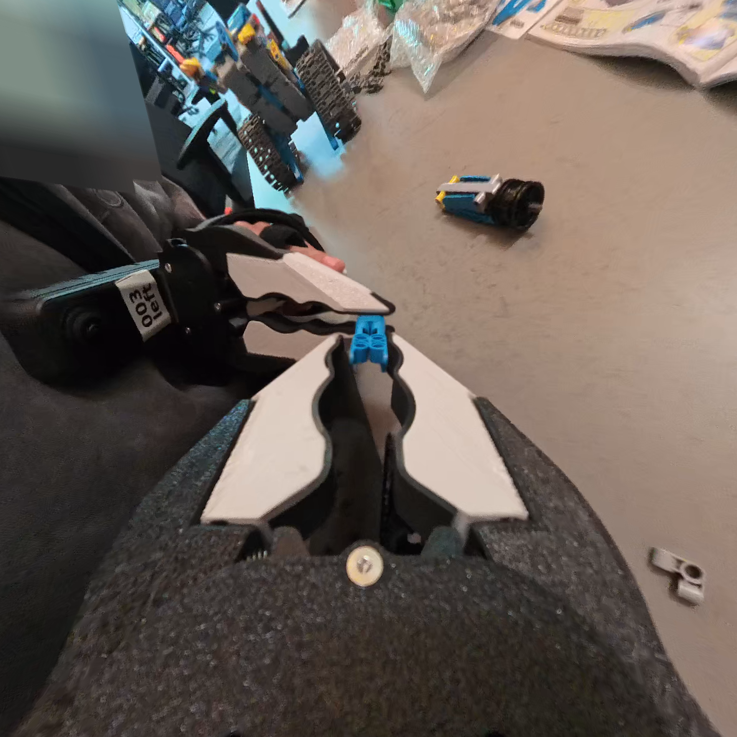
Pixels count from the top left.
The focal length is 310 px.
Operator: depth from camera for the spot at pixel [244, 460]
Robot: Roughly 7.5 cm.
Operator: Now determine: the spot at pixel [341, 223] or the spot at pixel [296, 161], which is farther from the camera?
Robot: the spot at pixel [296, 161]
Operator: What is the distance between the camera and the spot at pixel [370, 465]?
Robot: 21.4 cm or so.
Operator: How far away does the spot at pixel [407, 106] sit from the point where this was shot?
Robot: 37.1 cm or so.
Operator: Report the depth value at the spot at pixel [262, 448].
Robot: Roughly 7.8 cm.
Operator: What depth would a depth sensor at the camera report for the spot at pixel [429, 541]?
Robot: 5.8 cm or so.
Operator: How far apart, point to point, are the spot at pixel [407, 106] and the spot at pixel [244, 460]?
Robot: Close to 45.5 cm.
